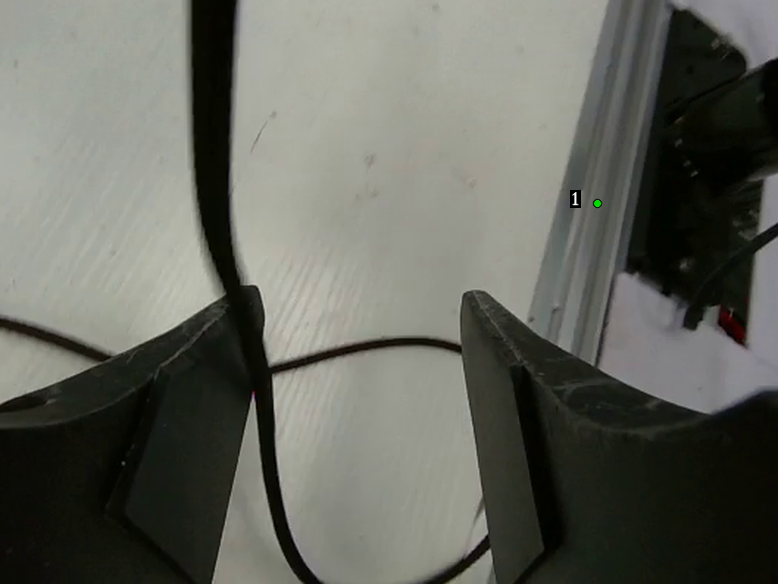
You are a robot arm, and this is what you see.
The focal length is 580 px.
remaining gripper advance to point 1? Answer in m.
0.132 m
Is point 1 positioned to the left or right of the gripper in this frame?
Right
